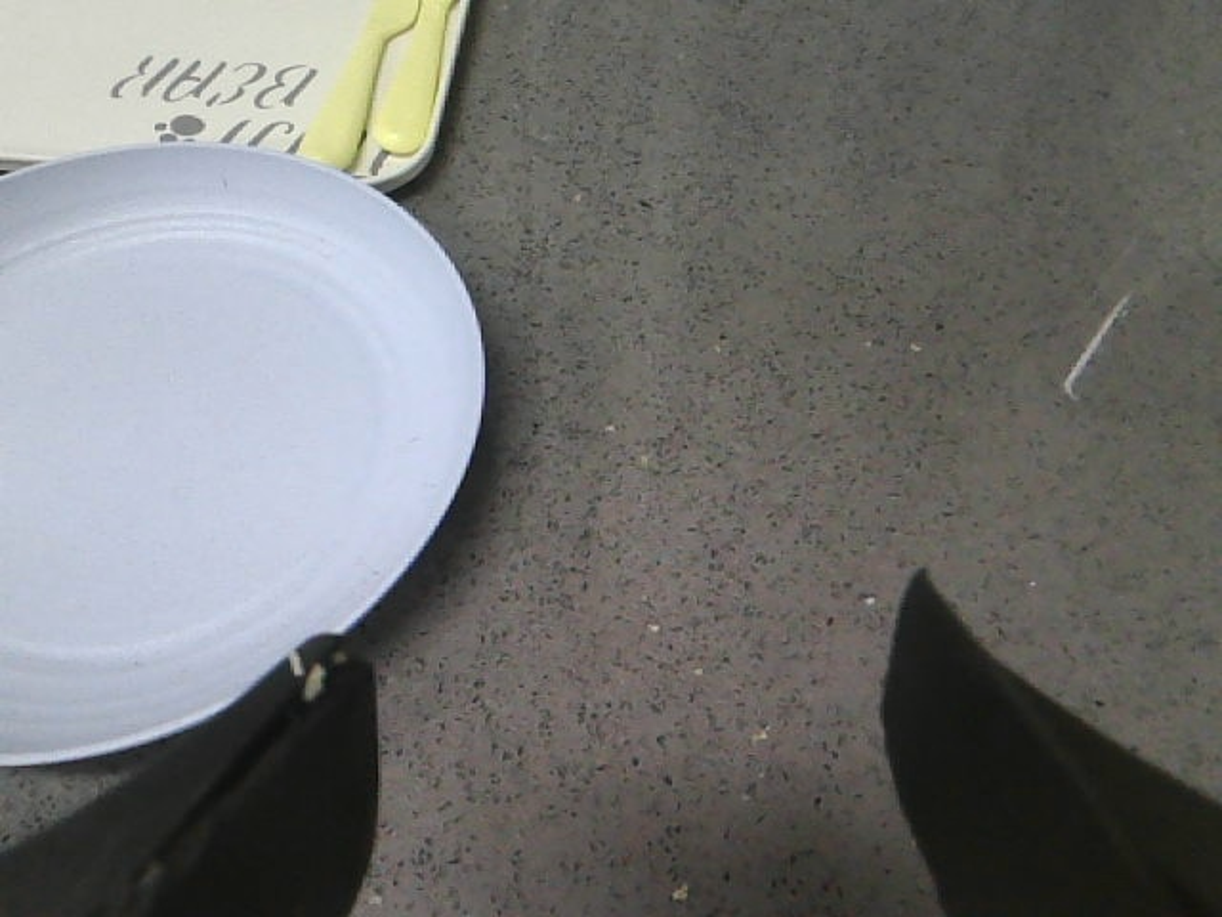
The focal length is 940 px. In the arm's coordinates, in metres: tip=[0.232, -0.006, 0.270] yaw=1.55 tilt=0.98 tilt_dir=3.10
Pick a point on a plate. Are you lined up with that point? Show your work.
Plate: pixel (243, 354)
Going straight down, the gripper lands at: (617, 912)
Offset right in the image ≈ -0.131 m
Offset up in the image ≈ 0.178 m
Image right, in the arm's axes = (cos(yaw), sin(yaw)) = (cos(1.55), sin(1.55)) = (0.021, 1.000)
Image up, in the arm's axes = (-sin(yaw), cos(yaw)) = (-1.000, 0.021)
Move = offset right × image right + offset up × image up = -0.131 × (0.021, 1.000) + 0.178 × (-1.000, 0.021) = (-0.181, -0.127) m
Target = tip + move = (0.232, -0.006) + (-0.181, -0.127) = (0.051, -0.133) m
Length of the move = √((-0.181)² + (-0.127)²) = 0.221 m
Lined up (within 0.02 m)? 0.221 ≥ 0.02, so no
